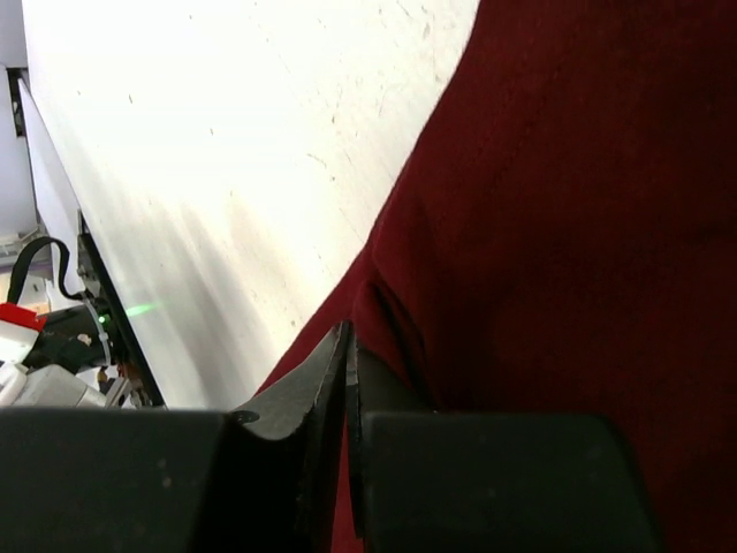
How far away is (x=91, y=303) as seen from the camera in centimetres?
43.0

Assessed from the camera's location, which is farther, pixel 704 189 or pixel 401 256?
pixel 401 256

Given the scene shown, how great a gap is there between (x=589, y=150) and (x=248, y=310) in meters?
0.172

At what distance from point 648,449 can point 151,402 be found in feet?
1.329

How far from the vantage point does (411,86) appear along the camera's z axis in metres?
0.116

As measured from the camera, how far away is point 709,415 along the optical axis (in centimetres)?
8.3

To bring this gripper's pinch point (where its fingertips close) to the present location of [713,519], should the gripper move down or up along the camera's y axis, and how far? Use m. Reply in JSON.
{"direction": "down", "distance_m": 0.029}

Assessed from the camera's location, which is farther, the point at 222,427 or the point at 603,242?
the point at 603,242

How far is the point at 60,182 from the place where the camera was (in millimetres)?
492

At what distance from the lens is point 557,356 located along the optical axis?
0.330ft

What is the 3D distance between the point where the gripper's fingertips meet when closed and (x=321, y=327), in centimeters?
1.4

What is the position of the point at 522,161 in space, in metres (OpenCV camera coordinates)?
(0.032, -0.026, 0.095)

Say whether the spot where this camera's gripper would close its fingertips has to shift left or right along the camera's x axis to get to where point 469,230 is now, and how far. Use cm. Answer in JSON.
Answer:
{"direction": "right", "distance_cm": 3.0}

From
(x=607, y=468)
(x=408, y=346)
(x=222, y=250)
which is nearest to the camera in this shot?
(x=607, y=468)

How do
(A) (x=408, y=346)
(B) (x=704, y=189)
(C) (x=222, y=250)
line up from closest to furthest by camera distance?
(B) (x=704, y=189) → (A) (x=408, y=346) → (C) (x=222, y=250)

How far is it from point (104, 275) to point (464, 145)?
0.426 m

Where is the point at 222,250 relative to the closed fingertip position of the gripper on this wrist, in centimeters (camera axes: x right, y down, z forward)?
(-6.6, -3.3, 7.4)

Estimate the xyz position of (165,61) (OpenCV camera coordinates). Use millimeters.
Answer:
(-101, -110, 221)

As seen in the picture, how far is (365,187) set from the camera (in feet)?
0.453

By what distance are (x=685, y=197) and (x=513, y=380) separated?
0.054 m

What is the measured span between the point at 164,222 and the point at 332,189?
17.1 centimetres

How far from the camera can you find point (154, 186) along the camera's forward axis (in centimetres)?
27.3

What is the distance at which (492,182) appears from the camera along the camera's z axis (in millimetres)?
100

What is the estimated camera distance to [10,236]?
0.673 m

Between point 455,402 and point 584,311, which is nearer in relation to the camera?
point 584,311

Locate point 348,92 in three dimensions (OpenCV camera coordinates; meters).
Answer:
(-0.006, -0.057, 0.134)

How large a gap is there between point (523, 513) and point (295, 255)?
0.509ft
